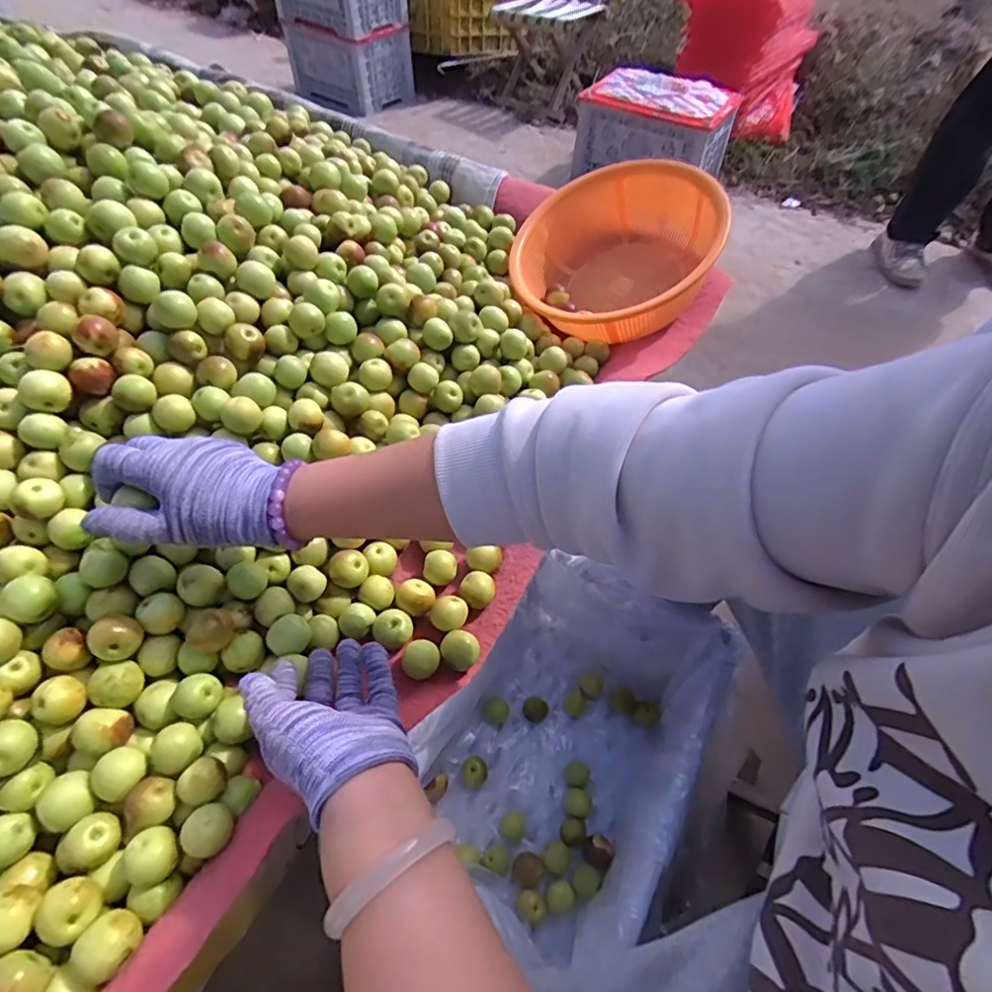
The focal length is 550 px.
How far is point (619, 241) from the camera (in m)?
0.647
